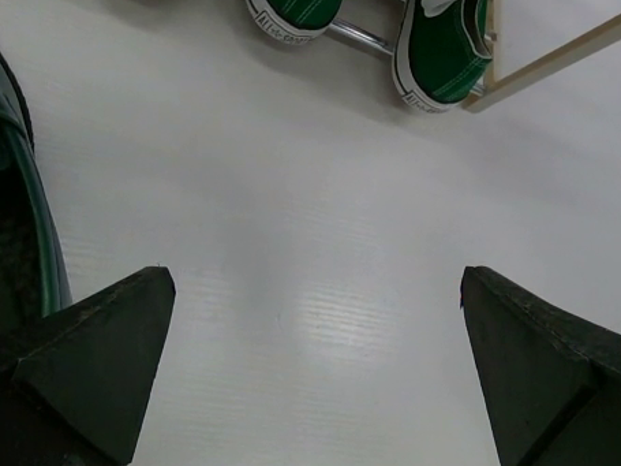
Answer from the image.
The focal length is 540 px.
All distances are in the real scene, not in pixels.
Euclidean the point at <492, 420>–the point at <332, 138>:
31.7 cm
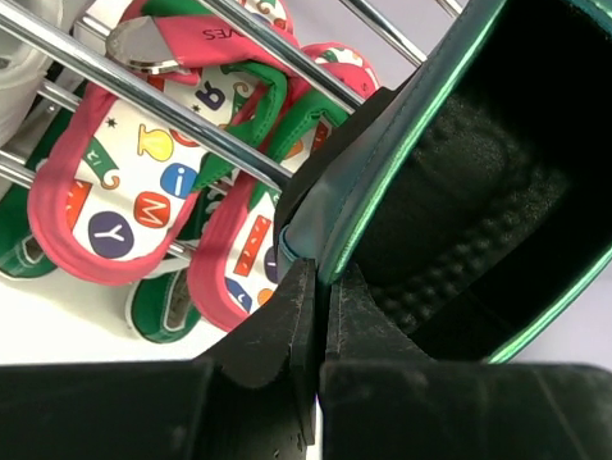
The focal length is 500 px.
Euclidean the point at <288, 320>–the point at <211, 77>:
28.9 cm
